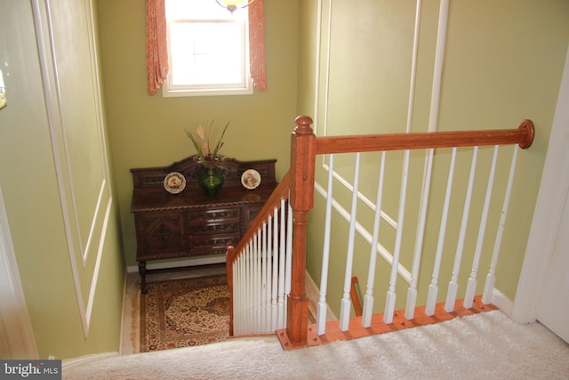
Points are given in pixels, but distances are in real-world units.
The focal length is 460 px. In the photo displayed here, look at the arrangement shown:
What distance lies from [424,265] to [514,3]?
1505 mm

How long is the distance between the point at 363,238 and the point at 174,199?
87.6 inches

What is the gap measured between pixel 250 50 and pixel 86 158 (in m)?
2.52

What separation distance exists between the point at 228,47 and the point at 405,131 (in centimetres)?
282

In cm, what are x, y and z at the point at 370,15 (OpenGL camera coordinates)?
(62, 125, -330)

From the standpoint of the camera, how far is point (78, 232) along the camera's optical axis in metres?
2.39

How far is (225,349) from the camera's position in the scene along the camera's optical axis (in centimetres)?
186

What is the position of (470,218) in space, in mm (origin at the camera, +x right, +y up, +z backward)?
(943, -144, -2326)

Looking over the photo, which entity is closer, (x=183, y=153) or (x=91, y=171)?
(x=91, y=171)

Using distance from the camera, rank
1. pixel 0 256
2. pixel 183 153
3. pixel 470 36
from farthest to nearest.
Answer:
pixel 183 153
pixel 470 36
pixel 0 256

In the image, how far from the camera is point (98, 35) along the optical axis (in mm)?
4387

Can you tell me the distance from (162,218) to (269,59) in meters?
2.08

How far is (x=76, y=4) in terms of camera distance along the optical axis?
10.3ft

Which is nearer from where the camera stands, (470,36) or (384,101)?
(470,36)

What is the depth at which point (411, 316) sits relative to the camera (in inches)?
79.7

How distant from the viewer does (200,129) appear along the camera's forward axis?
484cm

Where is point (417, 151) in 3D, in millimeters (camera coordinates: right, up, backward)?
(798, 229, -2758)

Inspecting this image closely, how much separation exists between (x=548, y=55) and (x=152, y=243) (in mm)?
3957

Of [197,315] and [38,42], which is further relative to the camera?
[197,315]

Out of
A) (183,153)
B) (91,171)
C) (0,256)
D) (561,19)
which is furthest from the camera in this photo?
(183,153)

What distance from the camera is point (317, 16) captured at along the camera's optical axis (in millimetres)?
4402

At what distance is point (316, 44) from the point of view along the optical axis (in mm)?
4523

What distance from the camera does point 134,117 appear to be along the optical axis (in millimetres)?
4855
